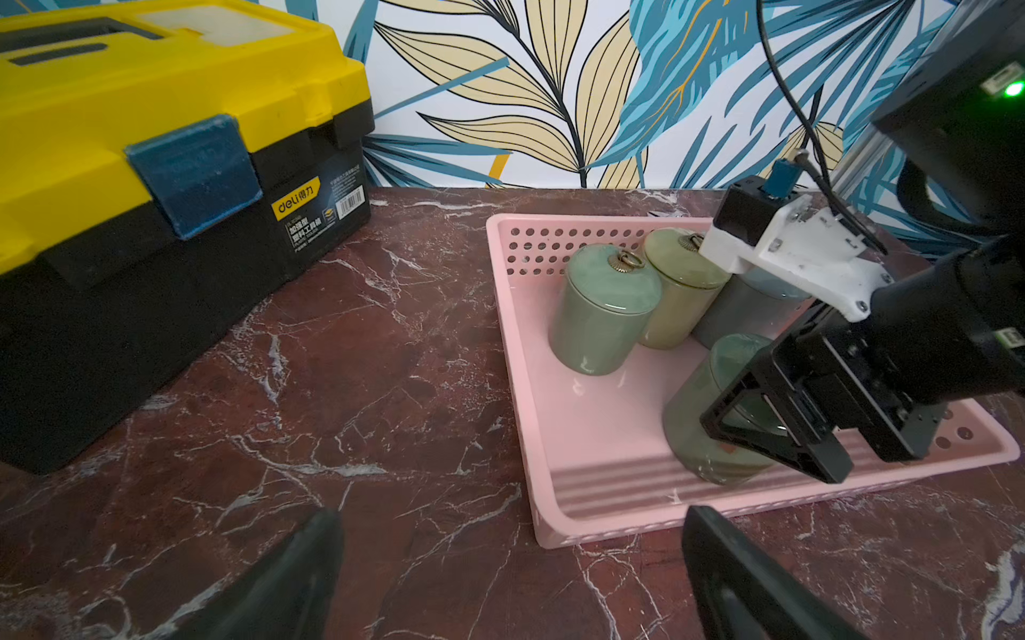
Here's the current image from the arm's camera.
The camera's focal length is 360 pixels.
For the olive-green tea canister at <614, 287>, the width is 71 mm.
